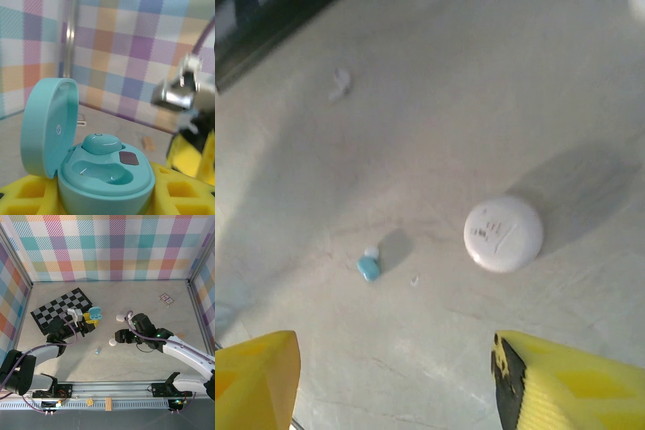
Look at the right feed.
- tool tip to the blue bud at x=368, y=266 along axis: 7 inches.
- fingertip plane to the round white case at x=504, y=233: 5 inches.
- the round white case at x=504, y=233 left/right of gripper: Right.
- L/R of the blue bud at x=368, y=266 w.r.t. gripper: Left.
